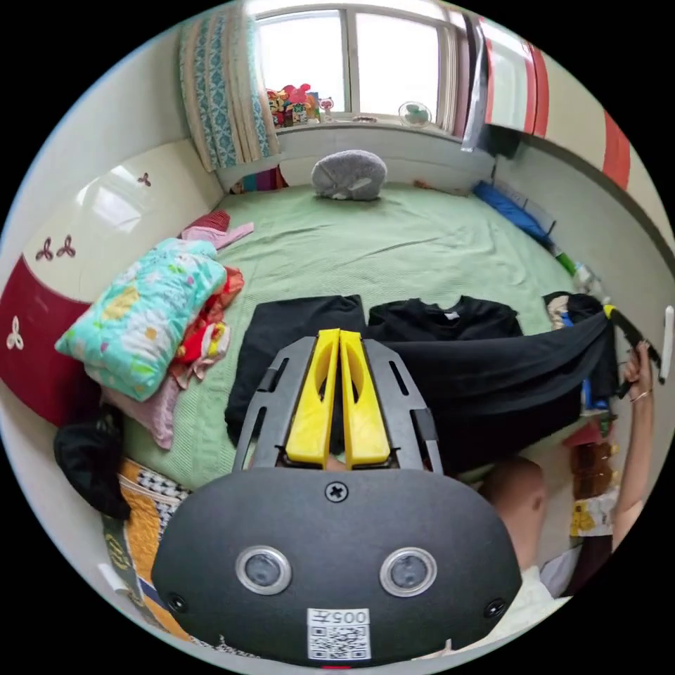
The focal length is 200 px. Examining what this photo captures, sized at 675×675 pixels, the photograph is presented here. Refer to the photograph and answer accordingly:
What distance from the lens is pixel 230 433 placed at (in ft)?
1.329

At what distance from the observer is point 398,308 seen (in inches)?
19.10

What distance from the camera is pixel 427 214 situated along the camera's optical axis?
3.184ft

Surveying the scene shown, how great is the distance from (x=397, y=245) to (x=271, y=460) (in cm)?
87.2

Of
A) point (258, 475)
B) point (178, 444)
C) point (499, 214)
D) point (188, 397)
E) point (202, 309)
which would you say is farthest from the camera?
point (499, 214)

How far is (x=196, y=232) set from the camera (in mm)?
757

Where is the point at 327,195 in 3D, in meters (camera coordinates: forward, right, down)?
(1.086, -0.096, -0.960)

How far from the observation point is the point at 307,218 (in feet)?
3.053

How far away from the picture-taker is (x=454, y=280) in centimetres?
62.8

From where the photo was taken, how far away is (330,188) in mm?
1028

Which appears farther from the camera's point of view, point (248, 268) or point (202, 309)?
point (248, 268)

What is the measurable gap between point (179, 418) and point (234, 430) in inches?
7.69

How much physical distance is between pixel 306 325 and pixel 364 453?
483 millimetres

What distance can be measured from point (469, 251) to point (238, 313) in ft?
3.256

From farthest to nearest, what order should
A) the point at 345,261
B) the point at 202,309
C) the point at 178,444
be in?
1. the point at 345,261
2. the point at 202,309
3. the point at 178,444

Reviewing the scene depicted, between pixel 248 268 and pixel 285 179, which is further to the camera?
pixel 285 179

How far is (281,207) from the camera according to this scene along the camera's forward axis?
3.441 ft

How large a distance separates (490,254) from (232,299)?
1.134 metres

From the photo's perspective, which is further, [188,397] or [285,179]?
[285,179]

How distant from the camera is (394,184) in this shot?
4.285 feet

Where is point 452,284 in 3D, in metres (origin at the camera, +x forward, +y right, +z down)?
(0.618, 0.391, -0.205)

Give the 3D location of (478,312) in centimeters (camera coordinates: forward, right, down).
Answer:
(47.3, 38.4, -8.4)

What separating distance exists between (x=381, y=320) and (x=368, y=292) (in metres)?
0.162
